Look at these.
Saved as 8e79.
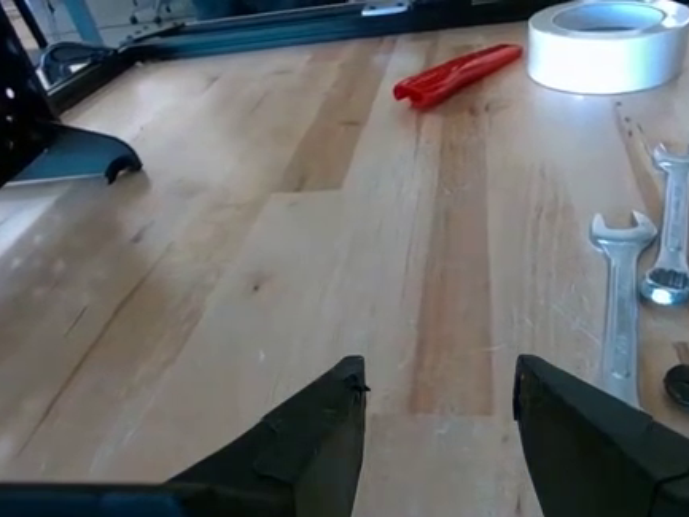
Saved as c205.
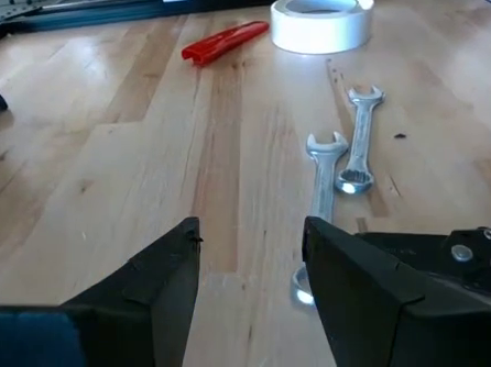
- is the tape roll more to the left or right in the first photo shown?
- Right
